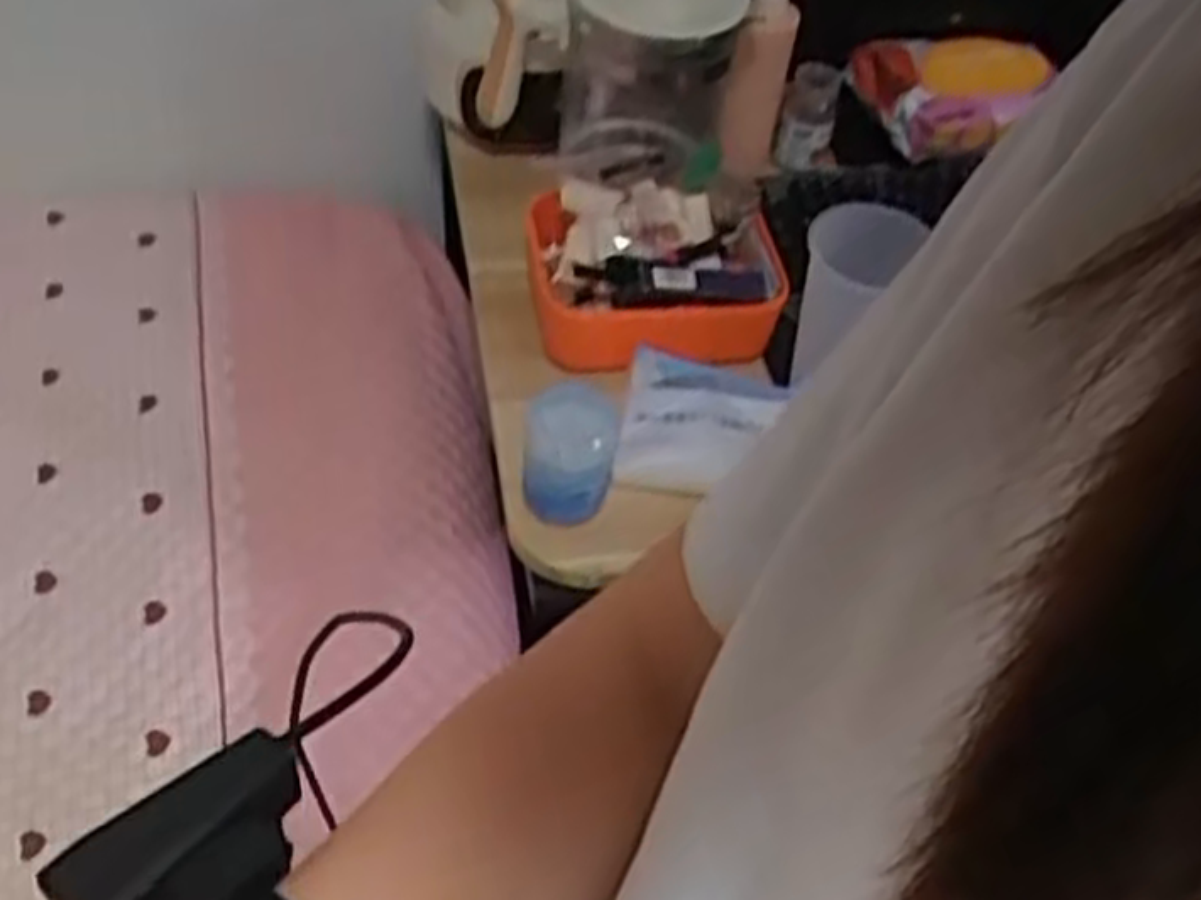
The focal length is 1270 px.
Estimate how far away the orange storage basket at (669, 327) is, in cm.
90.9
